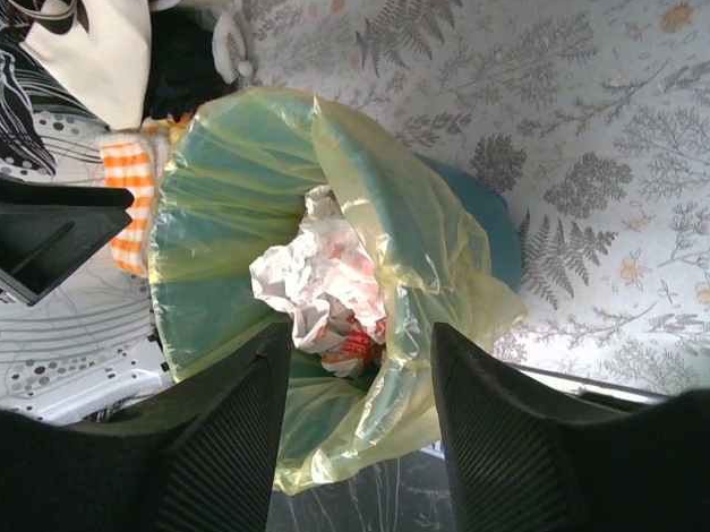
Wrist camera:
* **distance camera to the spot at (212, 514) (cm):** 7.0
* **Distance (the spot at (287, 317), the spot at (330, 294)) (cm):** 5.3
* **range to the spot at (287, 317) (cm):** 41.2
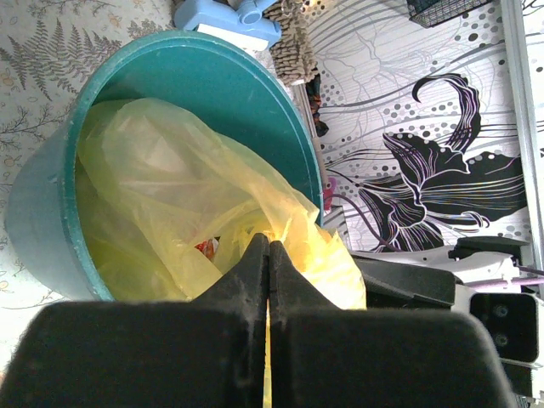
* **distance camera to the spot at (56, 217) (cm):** 17.5
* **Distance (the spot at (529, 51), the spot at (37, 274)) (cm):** 87.2
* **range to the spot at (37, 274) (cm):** 33.9
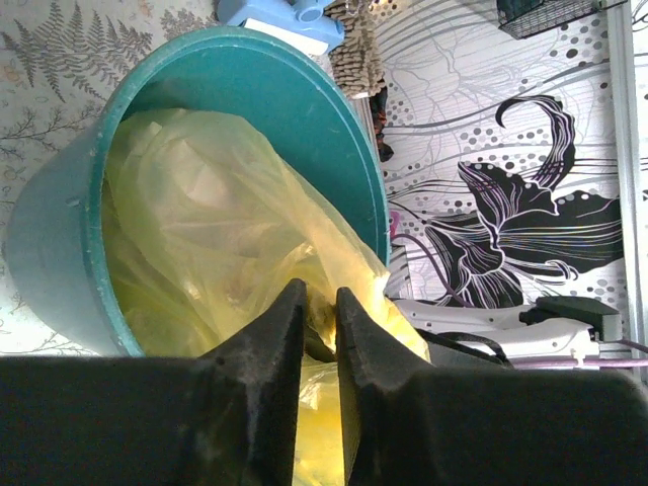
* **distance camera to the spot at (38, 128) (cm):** 37.9
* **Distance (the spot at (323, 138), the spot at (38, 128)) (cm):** 28.2
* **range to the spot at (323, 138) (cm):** 34.0
